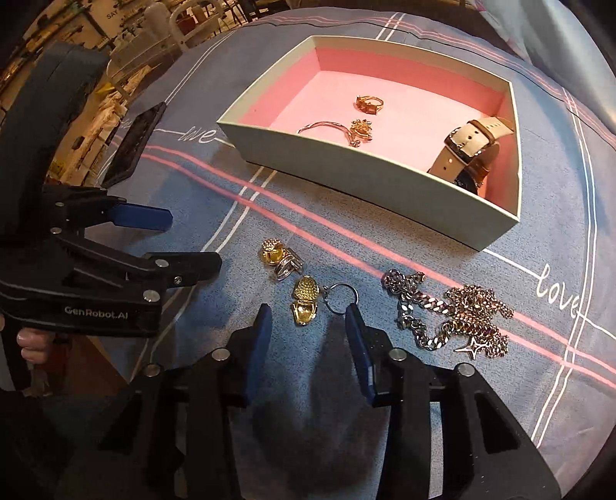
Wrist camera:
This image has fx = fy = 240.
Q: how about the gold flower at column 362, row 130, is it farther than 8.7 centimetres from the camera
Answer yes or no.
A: yes
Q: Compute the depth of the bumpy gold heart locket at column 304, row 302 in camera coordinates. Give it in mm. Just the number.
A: 141
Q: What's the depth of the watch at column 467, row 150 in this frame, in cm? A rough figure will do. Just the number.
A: 9
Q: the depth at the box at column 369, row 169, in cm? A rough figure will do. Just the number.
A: 12
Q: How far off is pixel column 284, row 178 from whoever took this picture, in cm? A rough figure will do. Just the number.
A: 17
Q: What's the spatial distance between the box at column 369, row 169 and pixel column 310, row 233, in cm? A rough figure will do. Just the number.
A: 6
